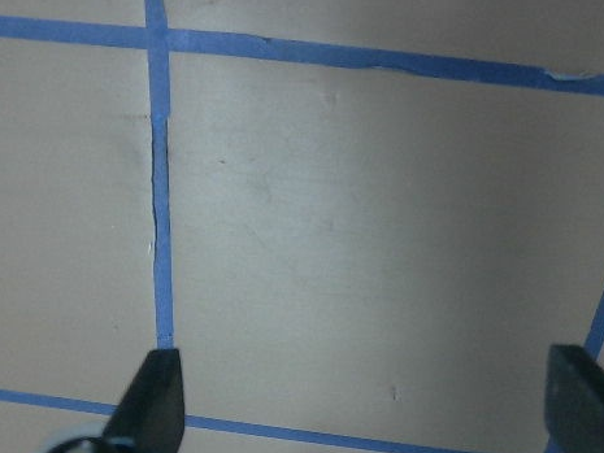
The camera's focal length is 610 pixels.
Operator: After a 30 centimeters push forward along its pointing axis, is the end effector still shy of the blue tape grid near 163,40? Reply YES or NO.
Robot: NO
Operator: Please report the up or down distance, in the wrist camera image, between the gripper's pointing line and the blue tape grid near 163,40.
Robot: Offset is 9.1 centimeters up.
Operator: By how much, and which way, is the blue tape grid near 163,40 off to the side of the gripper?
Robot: 8.6 centimeters left or so.
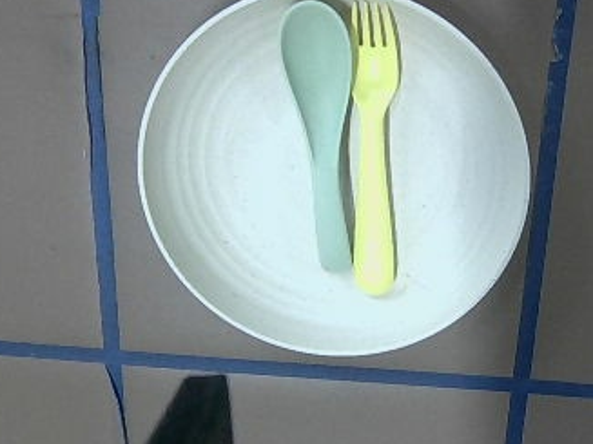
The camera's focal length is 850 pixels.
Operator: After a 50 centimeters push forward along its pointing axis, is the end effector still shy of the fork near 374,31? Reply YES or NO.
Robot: NO
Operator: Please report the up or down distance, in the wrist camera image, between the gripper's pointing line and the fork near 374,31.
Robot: Offset is 6.0 centimeters up.
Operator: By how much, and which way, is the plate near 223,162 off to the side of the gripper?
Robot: 12.5 centimeters left or so.
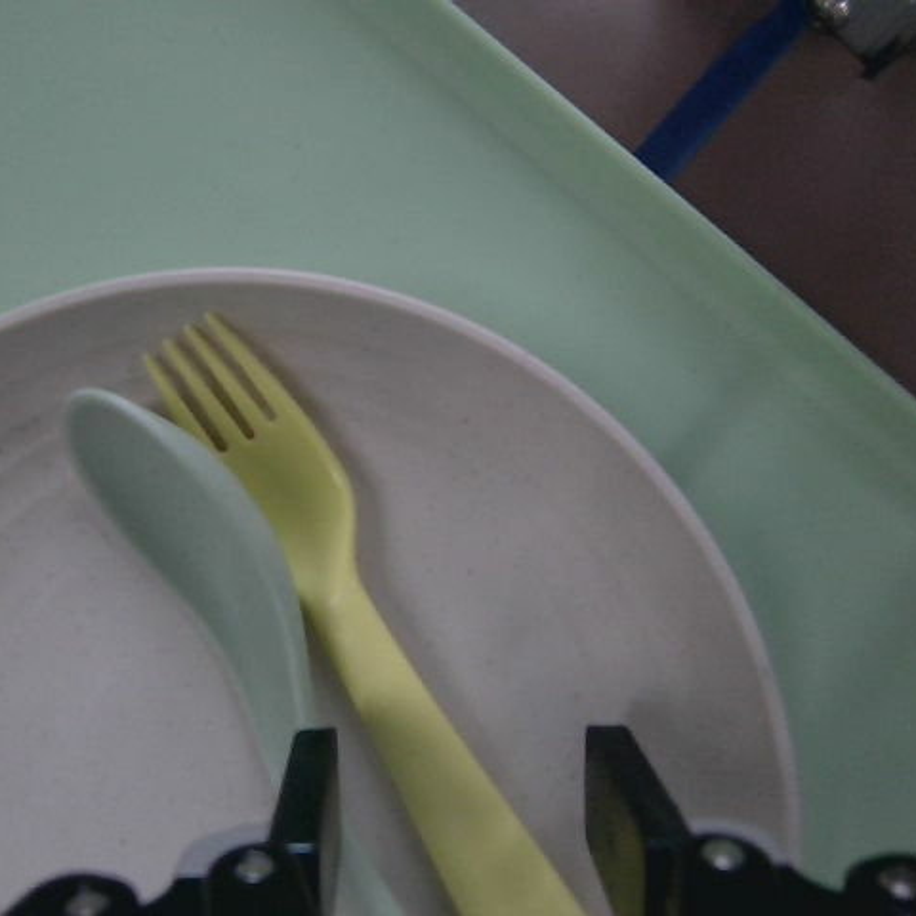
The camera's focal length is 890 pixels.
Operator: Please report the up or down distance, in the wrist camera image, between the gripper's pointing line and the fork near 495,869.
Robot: Offset is 2.1 centimeters down.
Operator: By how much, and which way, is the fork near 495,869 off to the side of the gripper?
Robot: 0.7 centimeters right or so.
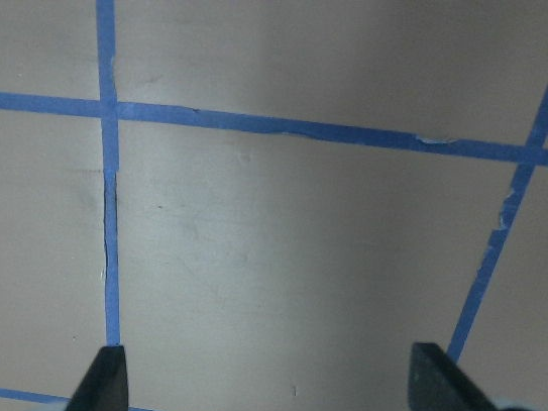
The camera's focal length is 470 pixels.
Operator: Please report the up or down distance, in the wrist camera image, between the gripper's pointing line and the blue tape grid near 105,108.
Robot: Offset is 8.9 centimeters up.
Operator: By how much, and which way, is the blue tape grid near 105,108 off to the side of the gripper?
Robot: 8.8 centimeters left or so.
